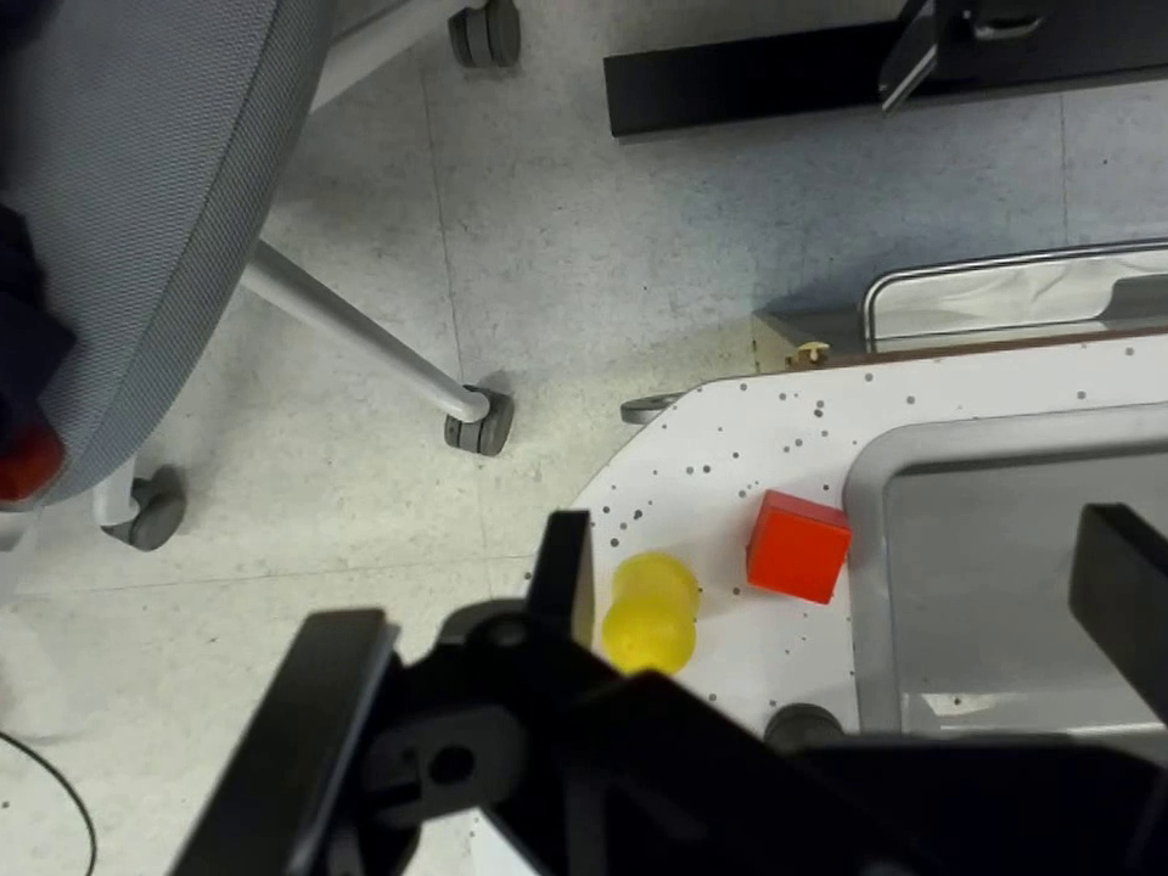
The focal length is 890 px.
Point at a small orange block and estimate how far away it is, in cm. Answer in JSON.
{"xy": [798, 545], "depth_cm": 30.8}
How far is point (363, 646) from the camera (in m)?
0.107
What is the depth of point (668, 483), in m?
0.349
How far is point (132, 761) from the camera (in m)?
1.048
